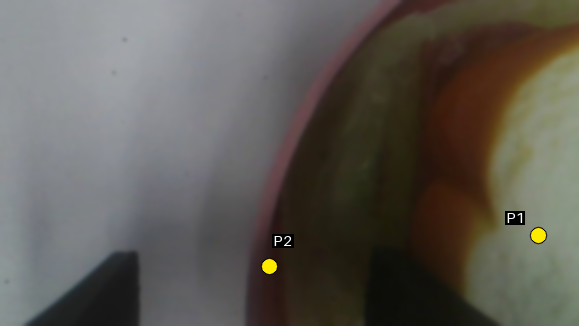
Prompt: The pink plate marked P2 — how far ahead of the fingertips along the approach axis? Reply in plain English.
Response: Depth-wise, along the approach, the pink plate marked P2 lies in front of the fingers by 0.5 in.

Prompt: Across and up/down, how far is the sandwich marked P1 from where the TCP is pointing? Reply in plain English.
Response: Lining the jaws up with the sandwich marked P1 requires a translation of 2.3 in right and 0.7 in up.

